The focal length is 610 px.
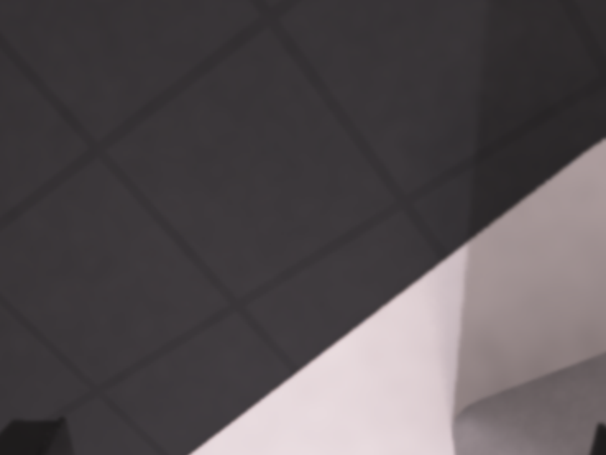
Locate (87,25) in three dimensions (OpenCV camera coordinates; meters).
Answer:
(-0.045, -0.043, 0.130)

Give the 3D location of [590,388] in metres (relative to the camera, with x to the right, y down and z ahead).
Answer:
(0.069, 0.038, 0.144)

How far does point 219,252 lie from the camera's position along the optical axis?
0.494 feet

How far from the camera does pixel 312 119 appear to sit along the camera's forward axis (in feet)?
0.437

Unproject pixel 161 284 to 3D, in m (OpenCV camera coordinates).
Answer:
(-0.035, 0.014, 0.157)

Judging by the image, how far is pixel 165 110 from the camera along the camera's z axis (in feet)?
0.447

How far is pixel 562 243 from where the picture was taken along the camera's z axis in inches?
5.49

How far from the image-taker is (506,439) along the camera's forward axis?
5.75 inches

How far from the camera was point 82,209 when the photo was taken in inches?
5.89

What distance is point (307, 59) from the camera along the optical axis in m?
0.128

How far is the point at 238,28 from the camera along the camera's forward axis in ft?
0.415

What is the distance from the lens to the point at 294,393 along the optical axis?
0.167 m
